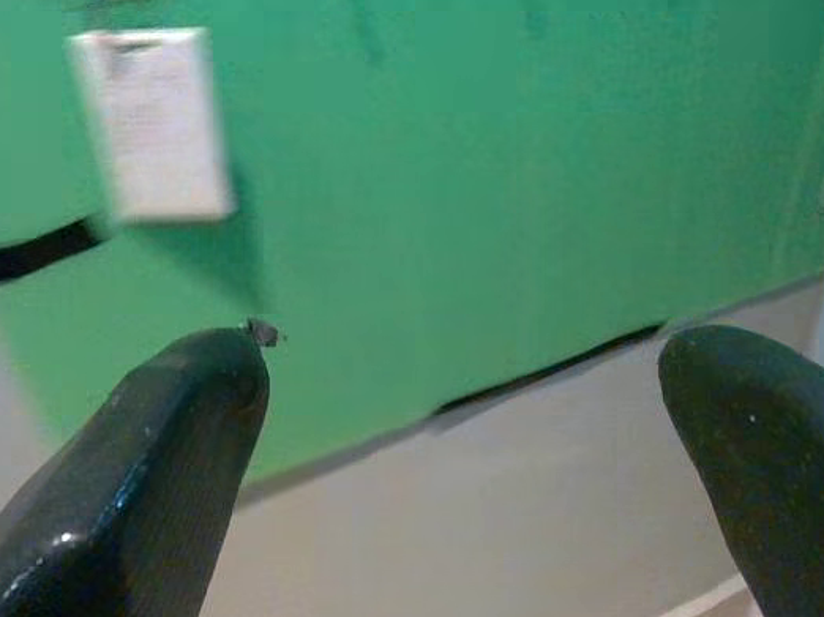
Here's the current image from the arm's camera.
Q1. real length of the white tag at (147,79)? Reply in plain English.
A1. Physically, the white tag at (147,79) is about 7.6 cm in length.

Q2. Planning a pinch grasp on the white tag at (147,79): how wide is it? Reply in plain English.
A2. Edge to edge, the white tag at (147,79) spans 4.8 cm.

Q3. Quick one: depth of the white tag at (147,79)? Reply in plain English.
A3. The distance between the camera and the white tag at (147,79) comes out to 25.0 cm.

